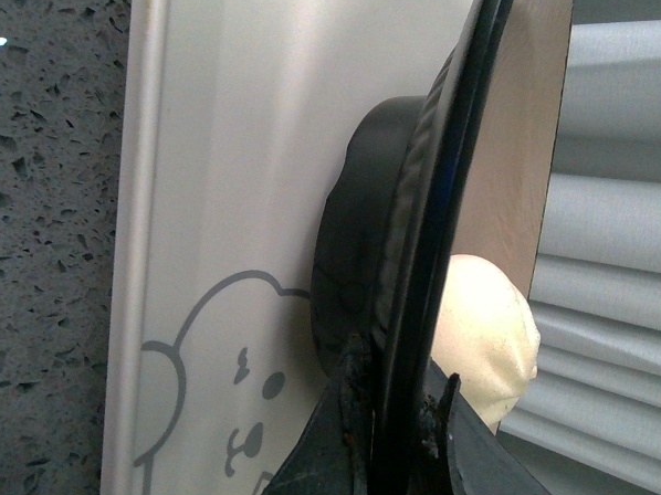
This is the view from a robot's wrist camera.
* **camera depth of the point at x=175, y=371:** 0.108 m
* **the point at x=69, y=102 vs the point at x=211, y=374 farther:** the point at x=211, y=374
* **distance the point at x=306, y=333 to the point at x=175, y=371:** 0.056 m
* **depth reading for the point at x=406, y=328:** 0.067 m
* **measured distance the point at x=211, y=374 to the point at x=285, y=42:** 0.095 m
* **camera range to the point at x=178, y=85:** 0.094 m
